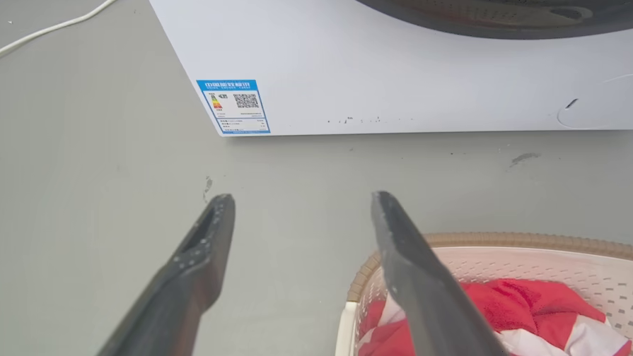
Compare the depth of the point at 575,134 and the basket @ 568,243; which is closer to the camera?
Options: the basket @ 568,243 | the point at 575,134
the basket @ 568,243
Please tell me the depth of the point at 176,165 as seen from the camera.
Options: 21.7 in | 11.7 in
21.7 in
I wonder if the point at 344,113 is further away from the camera than the point at 51,121.
Options: No | Yes
No
